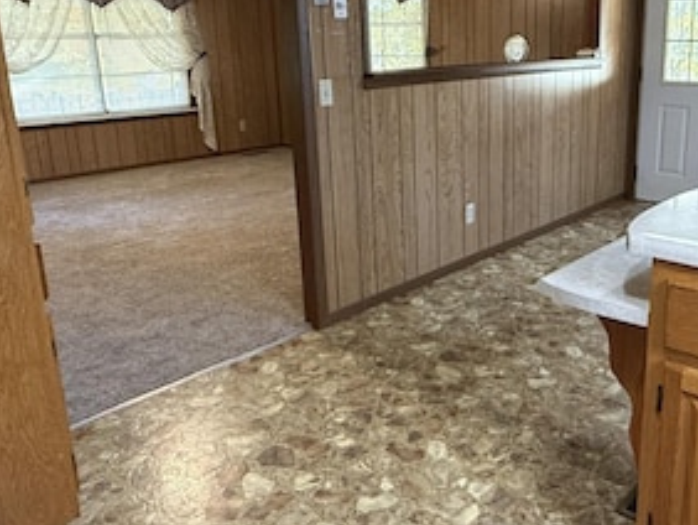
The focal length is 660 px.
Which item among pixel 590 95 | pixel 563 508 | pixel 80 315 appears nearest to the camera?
pixel 563 508

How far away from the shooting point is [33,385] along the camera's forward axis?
182 centimetres

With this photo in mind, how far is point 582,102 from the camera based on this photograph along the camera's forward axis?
14.4 feet

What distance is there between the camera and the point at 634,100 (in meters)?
4.82

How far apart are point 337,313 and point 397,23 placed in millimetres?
4339

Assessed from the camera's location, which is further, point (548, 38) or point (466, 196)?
point (548, 38)

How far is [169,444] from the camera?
2.45m

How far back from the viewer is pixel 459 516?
1940 mm

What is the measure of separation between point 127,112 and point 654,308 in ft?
22.2

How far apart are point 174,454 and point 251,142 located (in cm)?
604

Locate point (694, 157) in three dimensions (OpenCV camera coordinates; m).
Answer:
(2.62, -0.80, 4.56)

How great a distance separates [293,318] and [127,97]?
4.76 m

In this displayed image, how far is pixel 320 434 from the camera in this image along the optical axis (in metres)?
2.41

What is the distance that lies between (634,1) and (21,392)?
15.1 feet

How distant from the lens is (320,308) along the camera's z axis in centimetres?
319

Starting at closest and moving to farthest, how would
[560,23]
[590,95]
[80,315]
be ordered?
[80,315]
[590,95]
[560,23]

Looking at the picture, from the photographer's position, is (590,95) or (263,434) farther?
(590,95)

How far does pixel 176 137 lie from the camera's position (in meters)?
7.57

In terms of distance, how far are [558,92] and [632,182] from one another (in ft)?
4.36

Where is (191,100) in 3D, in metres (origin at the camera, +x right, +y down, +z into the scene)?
(-1.65, -1.83, 7.58)

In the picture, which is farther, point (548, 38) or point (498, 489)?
point (548, 38)

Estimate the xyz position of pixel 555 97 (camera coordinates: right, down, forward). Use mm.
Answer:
(1399, -1105, 4152)

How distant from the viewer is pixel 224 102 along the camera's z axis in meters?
7.68
